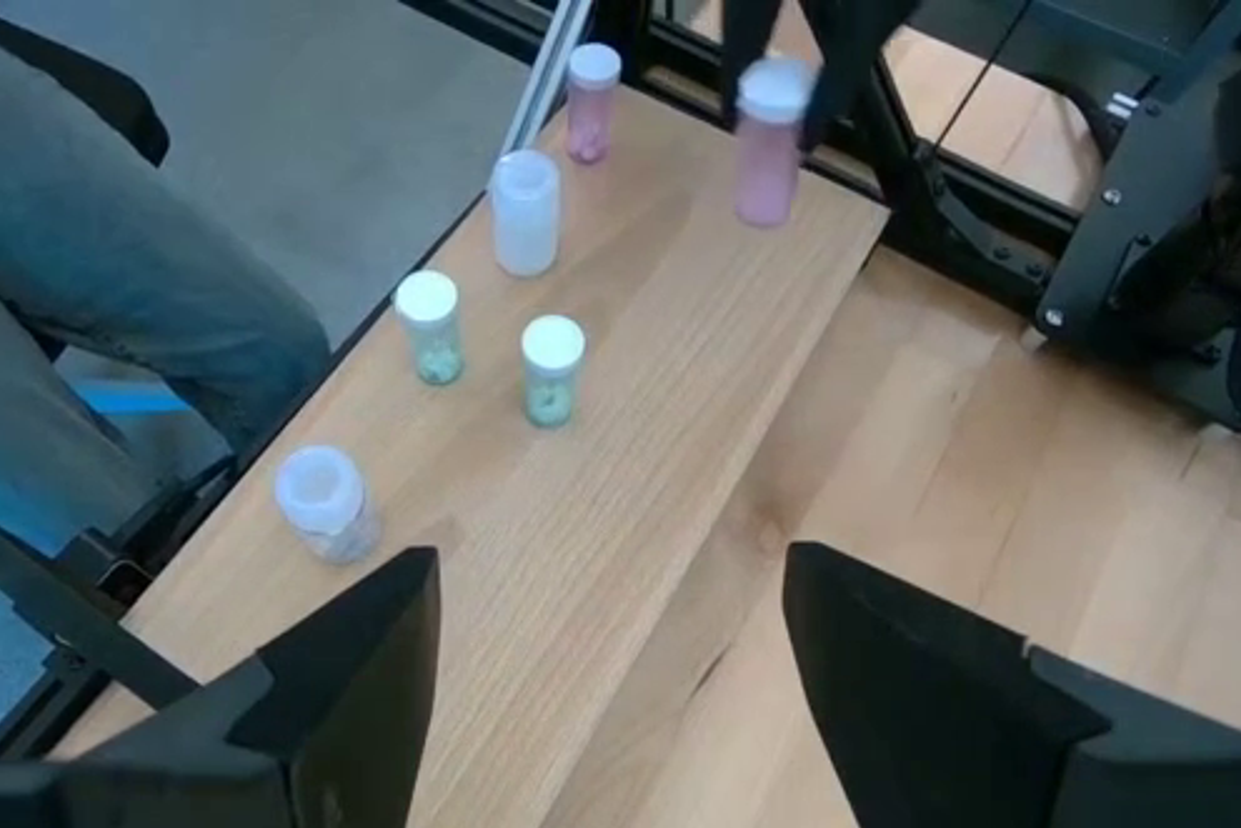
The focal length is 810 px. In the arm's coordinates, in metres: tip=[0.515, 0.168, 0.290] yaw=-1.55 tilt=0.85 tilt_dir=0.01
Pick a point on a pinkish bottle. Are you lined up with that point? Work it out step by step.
Pinkish bottle: pixel (776, 83)
Where the gripper would land if lowered vertically: (570, 789)
Error right in the image ~ 0.066 m
Error up in the image ~ 0.206 m
Image right, in the arm's axes = (cos(yaw), sin(yaw)) = (cos(-1.55), sin(-1.55)) = (0.021, -1.000)
Image up, in the arm's axes = (-sin(yaw), cos(yaw)) = (1.000, 0.021)
Move = error right * image right + error up * image up = 0.066 * (0.021, -1.000) + 0.206 * (1.000, 0.021) = (0.207, -0.062) m
New position = tip + move = (0.515, 0.168) + (0.207, -0.062) = (0.722, 0.106) m
Distance to move = sqrt(0.207**2 + (-0.062)**2) = 0.216 m
Lined up (within 0.02 m)? 0.216 >= 0.02, so no
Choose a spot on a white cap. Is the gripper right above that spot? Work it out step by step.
White cap: pixel (319, 491)
Where the gripper would land if lowered vertically: (570, 789)
Error right in the image ~ -0.100 m
Error up in the image ~ 0.095 m
Image right, in the arm's axes = (cos(yaw), sin(yaw)) = (cos(-1.55), sin(-1.55)) = (0.021, -1.000)
Image up, in the arm's axes = (-sin(yaw), cos(yaw)) = (1.000, 0.021)
Move = error right * image right + error up * image up = -0.100 * (0.021, -1.000) + 0.095 * (1.000, 0.021) = (0.093, 0.102) m
New position = tip + move = (0.515, 0.168) + (0.093, 0.102) = (0.608, 0.270) m
Distance to move = sqrt(0.093**2 + 0.102**2) = 0.138 m
Lined up (within 0.02 m)? 0.138 >= 0.02, so no
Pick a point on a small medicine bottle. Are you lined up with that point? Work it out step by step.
Small medicine bottle: pixel (426, 296)
Where the gripper would land if lowered vertically: (570, 789)
Error right in the image ~ -0.065 m
Error up in the image ~ 0.185 m
Image right, in the arm's axes = (cos(yaw), sin(yaw)) = (cos(-1.55), sin(-1.55)) = (0.021, -1.000)
Image up, in the arm's axes = (-sin(yaw), cos(yaw)) = (1.000, 0.021)
Move = error right * image right + error up * image up = -0.065 * (0.021, -1.000) + 0.185 * (1.000, 0.021) = (0.184, 0.069) m
New position = tip + move = (0.515, 0.168) + (0.184, 0.069) = (0.699, 0.237) m
Distance to move = sqrt(0.184**2 + 0.069**2) = 0.197 m
Lined up (within 0.02 m)? 0.197 >= 0.02, so no
